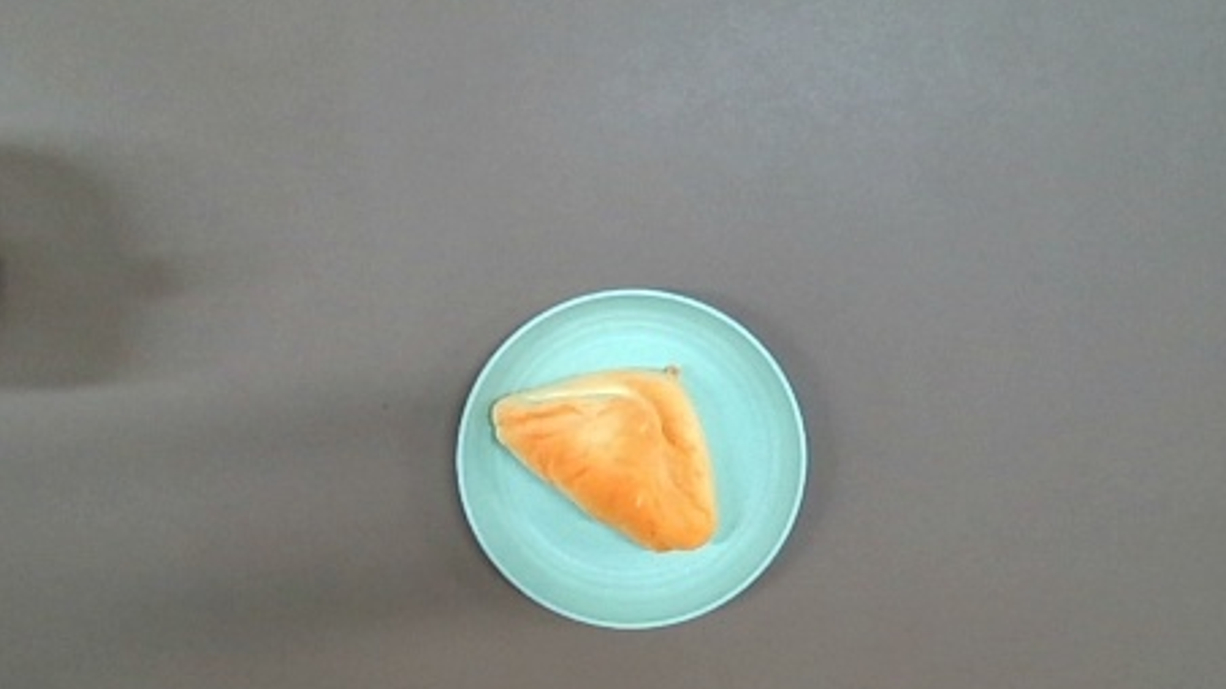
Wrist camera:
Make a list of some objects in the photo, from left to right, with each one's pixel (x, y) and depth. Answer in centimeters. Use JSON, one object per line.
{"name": "light green plate", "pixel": [541, 543], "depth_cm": 61.7}
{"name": "bread slice", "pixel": [627, 448], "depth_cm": 57.1}

